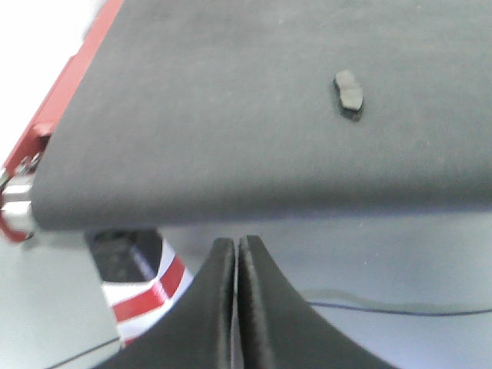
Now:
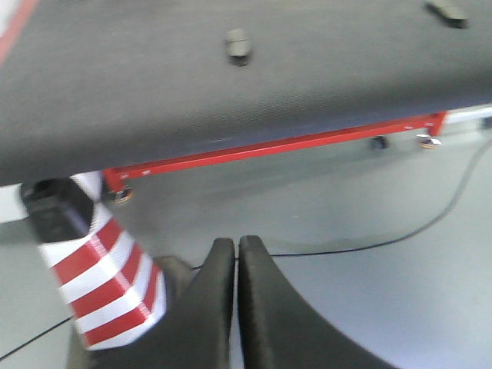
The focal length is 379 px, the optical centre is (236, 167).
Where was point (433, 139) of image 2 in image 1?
out of view
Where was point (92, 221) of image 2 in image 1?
[159, 267]
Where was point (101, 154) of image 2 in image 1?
[183, 214]
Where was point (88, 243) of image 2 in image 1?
[152, 288]
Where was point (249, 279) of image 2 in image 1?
on the gripper
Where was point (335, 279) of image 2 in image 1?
[408, 346]
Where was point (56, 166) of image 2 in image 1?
[132, 220]
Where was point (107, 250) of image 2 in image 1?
[168, 296]
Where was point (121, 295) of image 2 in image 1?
hidden
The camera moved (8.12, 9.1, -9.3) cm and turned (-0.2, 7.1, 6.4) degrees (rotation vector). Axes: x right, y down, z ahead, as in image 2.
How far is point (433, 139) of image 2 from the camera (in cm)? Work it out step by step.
Same point in image 1: out of view, so can't triangulate
Estimated depth ≈ 160.4 cm
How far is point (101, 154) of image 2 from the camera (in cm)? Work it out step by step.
Same point in image 1: (183, 214)
Lens distortion: small
Corrected for the turn = (183, 214) rotated by (0.2, -7.1, -6.4) degrees = (140, 222)
Parallax in y = 222 − 154 = 68 px
Pixels from centre = 222 − 167 = 55 px
Depth = (focal length × move down − pixels from centre × move ahead) / parallax = (379 × 9.1 − 55 × (-9.3)) / 68 = (3448.9 − (-511.5)) / 68 = 3960.4 / 68 = 58.2 cm
